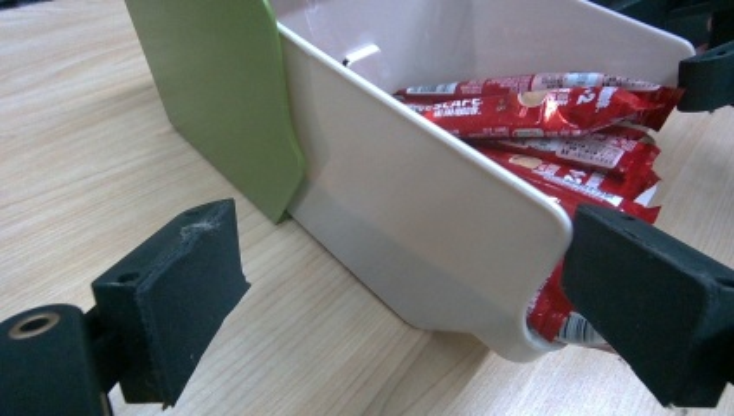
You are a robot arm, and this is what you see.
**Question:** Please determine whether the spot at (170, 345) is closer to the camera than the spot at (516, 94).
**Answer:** yes

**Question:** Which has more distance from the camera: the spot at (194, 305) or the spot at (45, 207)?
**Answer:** the spot at (45, 207)

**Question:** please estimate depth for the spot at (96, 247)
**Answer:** 198 mm

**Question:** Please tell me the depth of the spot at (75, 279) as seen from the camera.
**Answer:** 185 mm

